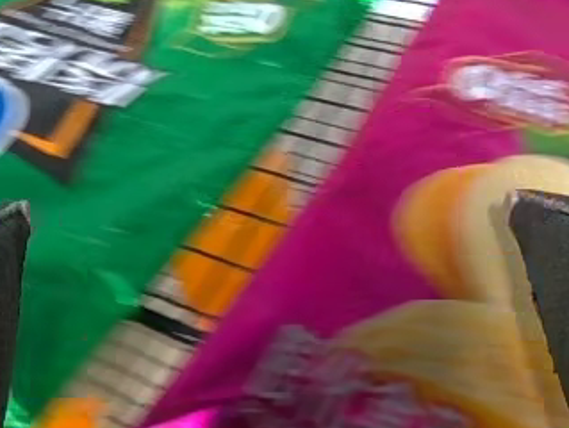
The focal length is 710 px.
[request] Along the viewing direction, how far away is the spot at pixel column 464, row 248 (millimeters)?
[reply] Approximately 118 millimeters.
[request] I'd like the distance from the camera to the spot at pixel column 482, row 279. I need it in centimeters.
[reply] Its depth is about 11.6 centimeters.
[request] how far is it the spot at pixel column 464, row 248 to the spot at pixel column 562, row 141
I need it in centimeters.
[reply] I'd say 2.9 centimeters.
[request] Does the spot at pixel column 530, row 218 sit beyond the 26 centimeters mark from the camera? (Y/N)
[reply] N
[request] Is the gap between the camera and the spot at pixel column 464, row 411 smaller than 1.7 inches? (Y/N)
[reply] N
